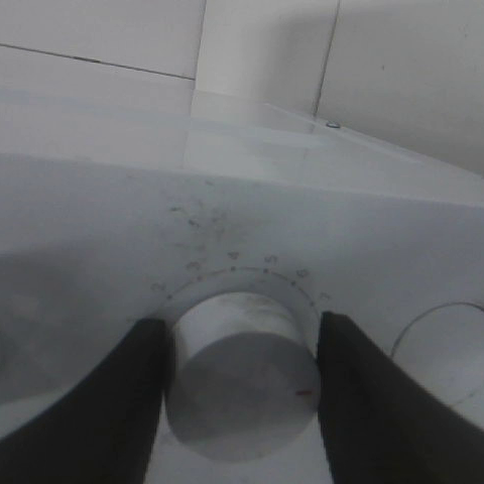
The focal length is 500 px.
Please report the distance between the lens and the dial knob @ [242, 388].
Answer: Roughly 11.1 centimetres.
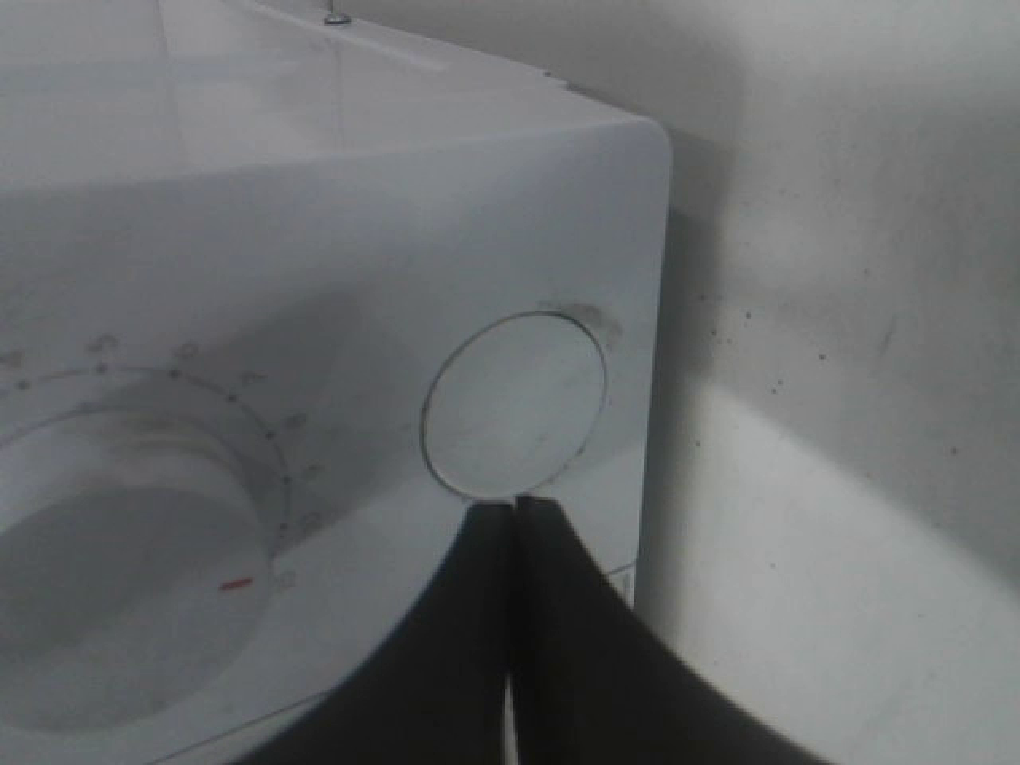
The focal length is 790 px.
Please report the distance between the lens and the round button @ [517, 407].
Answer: Roughly 13.3 centimetres.
